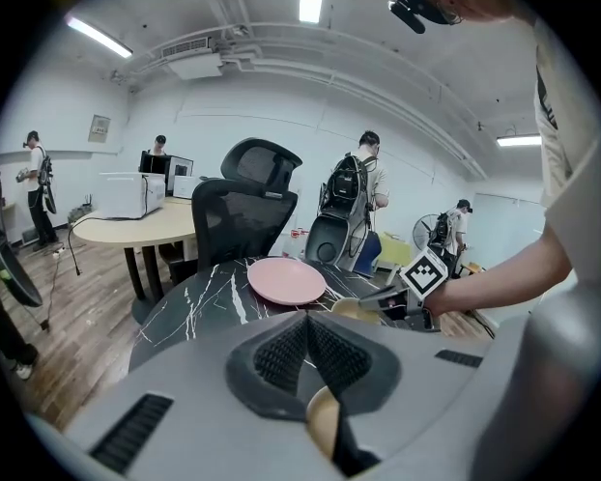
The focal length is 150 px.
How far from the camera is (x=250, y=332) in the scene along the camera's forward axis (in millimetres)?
68

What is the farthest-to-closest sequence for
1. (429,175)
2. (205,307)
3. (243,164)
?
(429,175), (243,164), (205,307)

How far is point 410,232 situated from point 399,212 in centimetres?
50.0

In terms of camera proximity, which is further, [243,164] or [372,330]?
[243,164]

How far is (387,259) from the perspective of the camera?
184.5 cm

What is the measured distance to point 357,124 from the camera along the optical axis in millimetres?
1913

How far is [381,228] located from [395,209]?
0.451 m

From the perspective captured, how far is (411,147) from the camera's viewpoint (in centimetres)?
201.0

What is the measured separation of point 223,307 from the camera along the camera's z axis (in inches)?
12.05

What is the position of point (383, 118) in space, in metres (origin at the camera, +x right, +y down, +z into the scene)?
(1.408, -2.122, 1.871)

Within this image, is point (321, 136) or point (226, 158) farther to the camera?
point (321, 136)

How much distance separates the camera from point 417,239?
2.441 m

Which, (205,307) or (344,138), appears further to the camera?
(344,138)

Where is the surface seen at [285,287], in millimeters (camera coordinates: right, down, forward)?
(-47, 146, 440)

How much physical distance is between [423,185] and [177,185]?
3910 mm

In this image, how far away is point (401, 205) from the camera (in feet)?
7.571

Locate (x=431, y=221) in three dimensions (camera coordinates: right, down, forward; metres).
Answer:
(2.603, -0.385, 2.302)

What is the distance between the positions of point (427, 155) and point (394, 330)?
11.671ft

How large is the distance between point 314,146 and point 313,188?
67.0 centimetres

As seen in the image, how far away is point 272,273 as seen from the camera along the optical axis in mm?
482

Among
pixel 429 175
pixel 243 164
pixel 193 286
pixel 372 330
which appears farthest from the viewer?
pixel 429 175

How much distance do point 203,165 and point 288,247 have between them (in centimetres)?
198.0

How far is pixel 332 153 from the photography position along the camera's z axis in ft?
6.719
